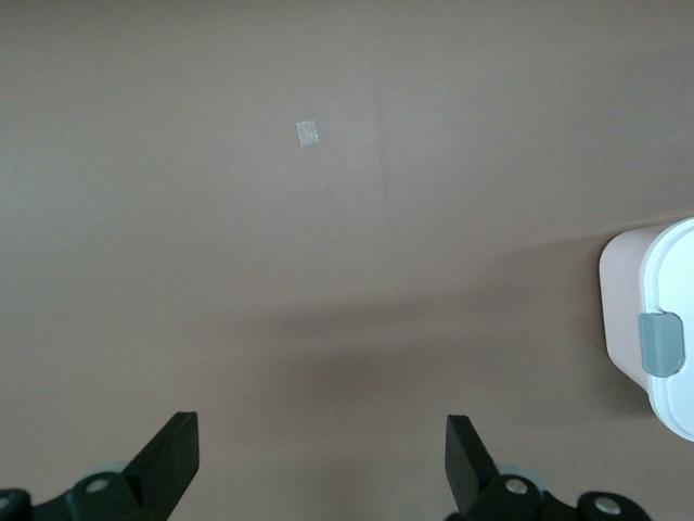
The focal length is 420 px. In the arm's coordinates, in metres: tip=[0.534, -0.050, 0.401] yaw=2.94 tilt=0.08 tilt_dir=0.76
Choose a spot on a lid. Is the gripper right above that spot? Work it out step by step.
Lid: pixel (666, 322)
Where the gripper would land: (357, 264)
Error right in the image ≈ 0.308 m
Error up in the image ≈ -0.037 m
Image right, in the arm's axes = (cos(yaw), sin(yaw)) = (cos(2.94), sin(2.94)) = (-0.980, 0.200)
Image up, in the arm's axes = (-sin(yaw), cos(yaw)) = (-0.200, -0.980)
Move = error right * image right + error up * image up = 0.308 * (-0.980, 0.200) + (-0.037) * (-0.200, -0.980) = (-0.294, 0.098) m
New position = tip + move = (0.534, -0.050) + (-0.294, 0.098) = (0.240, 0.048) m
Length of the move = sqrt((-0.294)^2 + 0.098^2) = 0.310 m
Lined up (within 0.02 m)? 0.310 >= 0.02, so no
